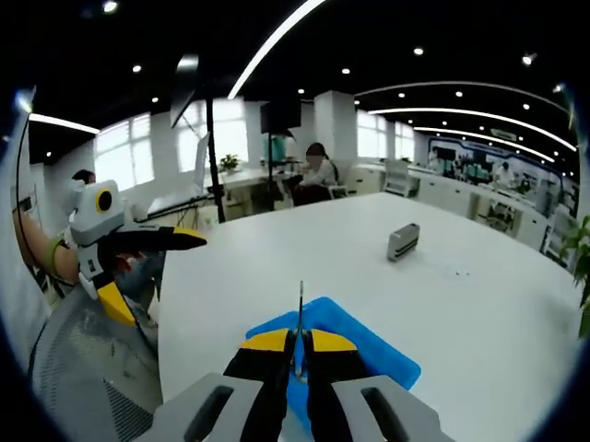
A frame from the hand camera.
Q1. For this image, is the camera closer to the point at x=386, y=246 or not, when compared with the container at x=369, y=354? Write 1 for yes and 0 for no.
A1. 0

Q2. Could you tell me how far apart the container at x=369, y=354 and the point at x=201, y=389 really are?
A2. 20.8 cm.

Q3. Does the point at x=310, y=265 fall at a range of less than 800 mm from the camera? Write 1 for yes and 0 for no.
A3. 1

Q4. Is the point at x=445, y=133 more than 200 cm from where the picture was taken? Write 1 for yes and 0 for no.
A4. 1

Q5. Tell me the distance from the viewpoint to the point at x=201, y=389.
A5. 4.4 cm.

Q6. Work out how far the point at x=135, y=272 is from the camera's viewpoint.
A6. 74.0 cm.

